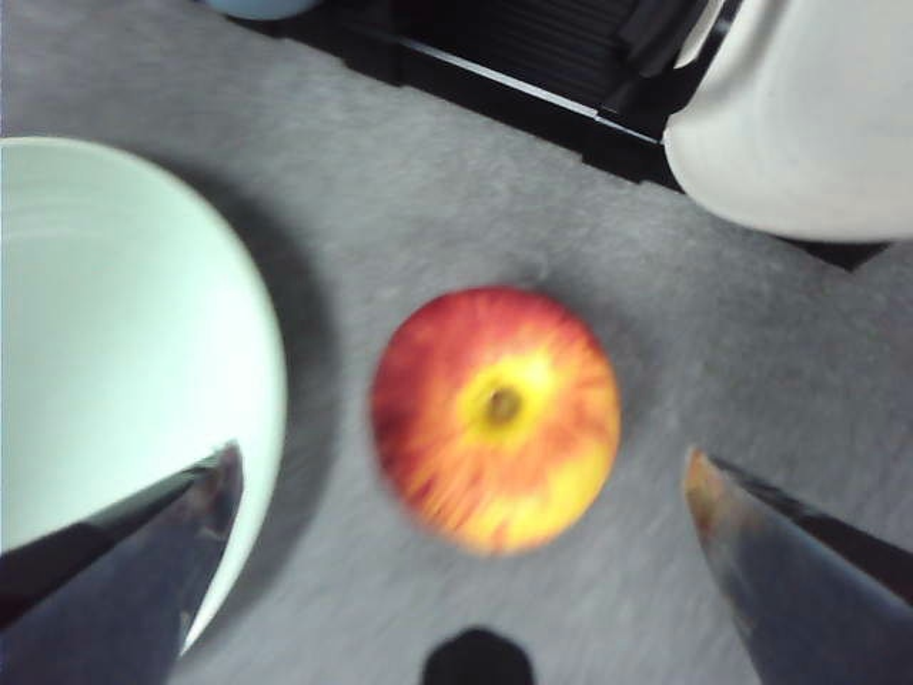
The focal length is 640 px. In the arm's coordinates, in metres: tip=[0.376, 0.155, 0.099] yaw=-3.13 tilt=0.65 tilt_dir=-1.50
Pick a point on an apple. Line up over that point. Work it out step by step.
Apple: at (495, 420)
Spot straight below the gripper: (470, 472)
Offset right in the image ≈ 0.006 m
Offset up in the image ≈ 0.014 m
Image right, in the arm's axes = (cos(yaw), sin(yaw)) = (cos(-3.13), sin(-3.13)) = (-1.000, -0.012)
Image up, in the arm's axes = (-sin(yaw), cos(yaw)) = (0.012, -1.000)
Move = offset right * image right + offset up * image up = 0.006 * (-1.000, -0.012) + 0.014 * (0.012, -1.000) = (-0.006, -0.014) m
Goal = tip + move = (0.376, 0.155) + (-0.006, -0.014) = (0.370, 0.141) m
Distance to move = sqrt((-0.006)^2 + (-0.014)^2) = 0.015 m
Lined up before the move (within 0.02 m)? 0.015 < 0.02, so yes
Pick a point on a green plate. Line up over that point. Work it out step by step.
Green plate: at (116, 370)
Spot straight below the gripper: (470, 472)
Offset right in the image ≈ -0.131 m
Offset up in the image ≈ 0.041 m
Image right, in the arm's axes = (cos(yaw), sin(yaw)) = (cos(-3.13), sin(-3.13)) = (-1.000, -0.012)
Image up, in the arm's axes = (-sin(yaw), cos(yaw)) = (0.012, -1.000)
Move = offset right * image right + offset up * image up = -0.131 * (-1.000, -0.012) + 0.041 * (0.012, -1.000) = (0.131, -0.039) m
Goal = tip + move = (0.376, 0.155) + (0.131, -0.039) = (0.507, 0.116) m
Distance to move = sqrt(0.131^2 + (-0.039)^2) = 0.137 m
Lined up before the move (within 0.02 m)? 0.137 >= 0.02, so no
